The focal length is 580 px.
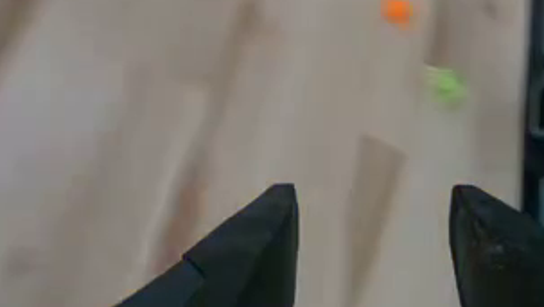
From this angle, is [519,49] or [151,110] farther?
[519,49]

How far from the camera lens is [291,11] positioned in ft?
1.108

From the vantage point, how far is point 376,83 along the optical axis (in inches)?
13.98

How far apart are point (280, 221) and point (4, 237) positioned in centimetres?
19.0

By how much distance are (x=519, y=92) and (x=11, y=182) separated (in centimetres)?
34.4

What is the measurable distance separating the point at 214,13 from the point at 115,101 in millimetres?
75

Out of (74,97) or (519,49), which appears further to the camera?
(519,49)

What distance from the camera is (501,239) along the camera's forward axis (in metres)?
0.080

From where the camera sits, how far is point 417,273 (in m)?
0.335

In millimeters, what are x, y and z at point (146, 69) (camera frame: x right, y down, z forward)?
(-60, -41, 287)

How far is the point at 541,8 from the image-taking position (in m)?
0.460

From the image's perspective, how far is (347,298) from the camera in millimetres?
309

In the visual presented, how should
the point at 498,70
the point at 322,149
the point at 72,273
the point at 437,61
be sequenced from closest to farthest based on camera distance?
the point at 72,273 < the point at 322,149 < the point at 437,61 < the point at 498,70

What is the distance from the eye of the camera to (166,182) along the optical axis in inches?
10.97

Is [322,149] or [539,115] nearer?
[322,149]

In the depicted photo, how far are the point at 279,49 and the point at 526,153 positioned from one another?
0.665 feet

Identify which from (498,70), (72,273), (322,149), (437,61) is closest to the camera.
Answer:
(72,273)

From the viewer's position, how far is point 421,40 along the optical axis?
1.257 ft

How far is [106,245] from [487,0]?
0.330m

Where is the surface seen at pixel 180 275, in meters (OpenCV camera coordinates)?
(-0.011, 0.014, 0.072)

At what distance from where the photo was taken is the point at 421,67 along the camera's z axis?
1.236 feet

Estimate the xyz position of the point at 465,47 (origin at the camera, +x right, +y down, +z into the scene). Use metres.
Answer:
(0.140, -0.076, 0.404)
